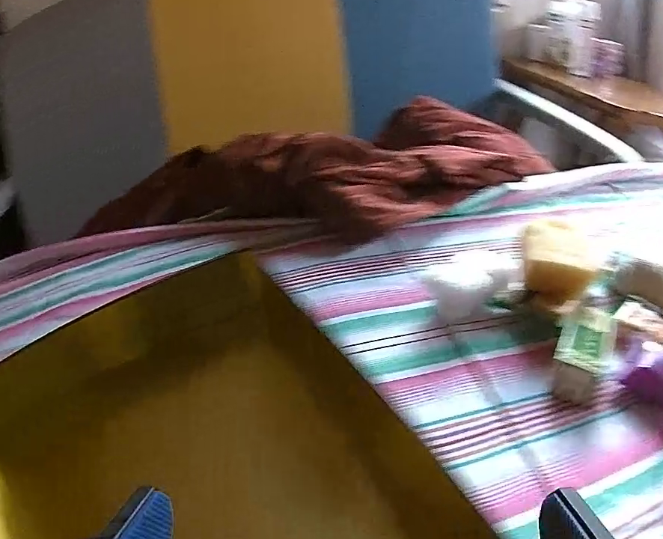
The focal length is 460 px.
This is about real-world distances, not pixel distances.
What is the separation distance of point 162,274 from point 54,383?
5.89 inches

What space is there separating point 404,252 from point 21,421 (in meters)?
0.35

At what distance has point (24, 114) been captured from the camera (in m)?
0.79

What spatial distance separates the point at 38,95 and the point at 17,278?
0.58 metres

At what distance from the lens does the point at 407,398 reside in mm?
271

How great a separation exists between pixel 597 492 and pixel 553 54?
1.35 metres

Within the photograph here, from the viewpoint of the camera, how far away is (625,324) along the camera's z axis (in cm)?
30.4

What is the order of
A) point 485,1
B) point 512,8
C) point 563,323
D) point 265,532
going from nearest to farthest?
point 265,532, point 563,323, point 485,1, point 512,8

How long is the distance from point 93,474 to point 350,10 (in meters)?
0.94

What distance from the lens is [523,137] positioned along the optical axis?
1390 millimetres

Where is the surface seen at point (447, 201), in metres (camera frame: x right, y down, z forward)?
(0.115, -0.072, 0.454)

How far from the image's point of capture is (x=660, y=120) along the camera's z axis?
0.88 metres

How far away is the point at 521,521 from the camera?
195mm

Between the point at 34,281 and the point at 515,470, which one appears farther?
the point at 34,281

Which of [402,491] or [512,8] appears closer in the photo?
[402,491]

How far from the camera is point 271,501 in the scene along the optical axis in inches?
8.72

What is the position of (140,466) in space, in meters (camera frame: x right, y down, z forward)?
(-0.118, 0.114, 0.242)

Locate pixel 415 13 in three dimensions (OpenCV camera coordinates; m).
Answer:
(0.174, -0.580, 0.898)

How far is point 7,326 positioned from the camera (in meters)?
0.38

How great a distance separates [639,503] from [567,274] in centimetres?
16.7

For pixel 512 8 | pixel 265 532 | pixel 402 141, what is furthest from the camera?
pixel 512 8

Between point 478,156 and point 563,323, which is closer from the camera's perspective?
point 563,323

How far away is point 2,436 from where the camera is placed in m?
0.26
